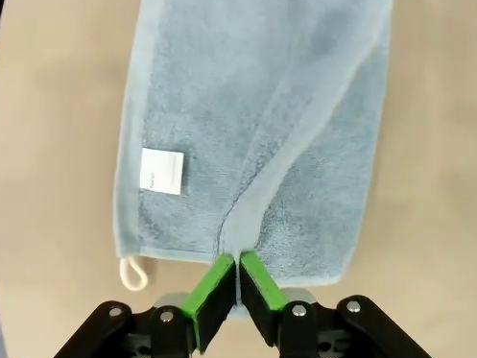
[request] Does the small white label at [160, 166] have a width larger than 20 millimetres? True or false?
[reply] True.
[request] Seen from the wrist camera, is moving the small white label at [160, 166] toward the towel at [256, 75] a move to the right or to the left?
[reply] right
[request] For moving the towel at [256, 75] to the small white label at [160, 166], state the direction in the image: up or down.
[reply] down
